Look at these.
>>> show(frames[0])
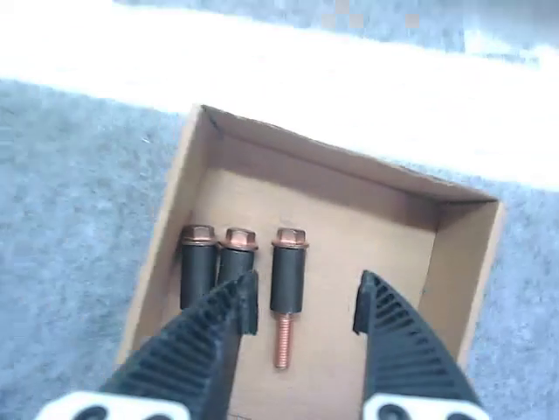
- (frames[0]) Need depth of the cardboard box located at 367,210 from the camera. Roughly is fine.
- Close to 23 centimetres.
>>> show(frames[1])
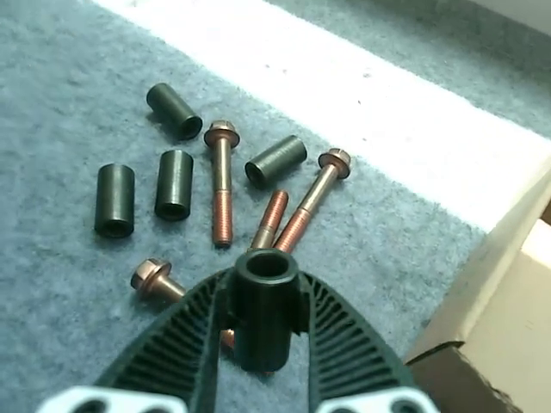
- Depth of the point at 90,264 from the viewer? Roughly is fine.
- I'd estimate 18 centimetres.
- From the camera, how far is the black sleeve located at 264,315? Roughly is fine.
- Roughly 11 centimetres from the viewpoint.
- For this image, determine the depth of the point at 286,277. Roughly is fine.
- It's 11 centimetres away.
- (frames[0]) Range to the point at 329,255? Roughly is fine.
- It's roughly 23 centimetres from the lens.
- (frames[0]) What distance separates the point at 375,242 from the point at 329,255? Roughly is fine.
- About 3 centimetres.
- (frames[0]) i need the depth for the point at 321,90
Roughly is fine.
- 22 centimetres or so.
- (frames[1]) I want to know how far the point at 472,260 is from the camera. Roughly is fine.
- About 20 centimetres.
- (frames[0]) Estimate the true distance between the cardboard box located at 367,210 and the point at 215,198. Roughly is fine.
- They're about 9 centimetres apart.
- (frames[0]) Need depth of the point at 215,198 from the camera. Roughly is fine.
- Roughly 22 centimetres from the viewpoint.
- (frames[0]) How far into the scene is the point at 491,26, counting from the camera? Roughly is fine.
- The depth is 23 centimetres.
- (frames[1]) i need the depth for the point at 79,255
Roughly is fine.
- About 19 centimetres from the camera.
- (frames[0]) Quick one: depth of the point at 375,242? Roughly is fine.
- 23 centimetres, roughly.
